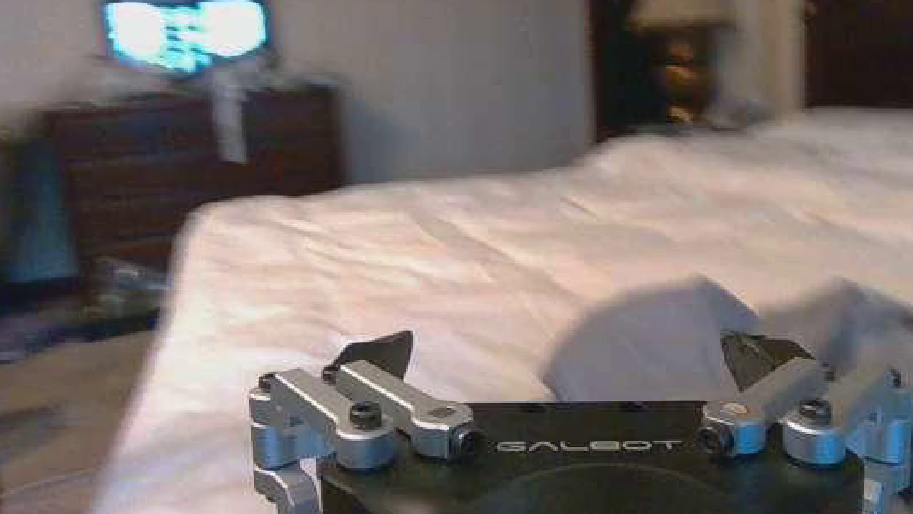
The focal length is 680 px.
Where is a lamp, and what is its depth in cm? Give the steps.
Pixel: (683, 2)
Edge pixels: (629, 18), (704, 39)
Span in pixels = sqrt((704 - 629)^2 + (39 - 18)^2) = 78 px
Actual span: about 34.0 cm
Distance = focal length * actual span / span in pixels = 680 * 34.0 / 78 = 296.4 cm
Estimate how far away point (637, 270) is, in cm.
97.1
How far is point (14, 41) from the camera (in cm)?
298.5
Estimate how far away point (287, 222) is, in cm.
147.5
